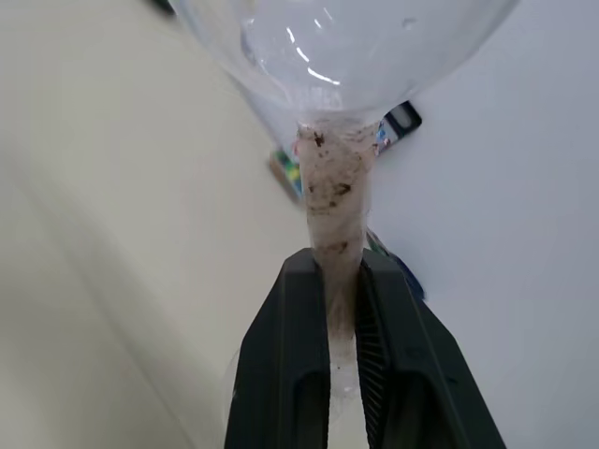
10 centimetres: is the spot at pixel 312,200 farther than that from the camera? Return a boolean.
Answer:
false
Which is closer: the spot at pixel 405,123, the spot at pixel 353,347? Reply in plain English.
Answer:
Comparing the spot at pixel 405,123 and the spot at pixel 353,347, the smaller distance from the camera belongs to the spot at pixel 353,347.
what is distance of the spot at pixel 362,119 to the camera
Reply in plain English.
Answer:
The spot at pixel 362,119 has a depth from the camera of 7.0 centimetres.
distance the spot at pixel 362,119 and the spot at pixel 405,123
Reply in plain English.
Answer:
Between the spot at pixel 362,119 and the spot at pixel 405,123, the distance is 46.4 centimetres.
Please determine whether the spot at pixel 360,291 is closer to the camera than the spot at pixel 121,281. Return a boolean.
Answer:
true
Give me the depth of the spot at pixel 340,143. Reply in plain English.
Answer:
From the lens, the spot at pixel 340,143 is about 6.9 centimetres away.
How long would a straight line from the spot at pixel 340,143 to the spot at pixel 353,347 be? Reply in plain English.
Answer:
A straight line from the spot at pixel 340,143 to the spot at pixel 353,347 would be 5.4 centimetres long.
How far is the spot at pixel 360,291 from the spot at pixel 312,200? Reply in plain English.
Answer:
The Euclidean distance from the spot at pixel 360,291 to the spot at pixel 312,200 measures 2.4 centimetres.
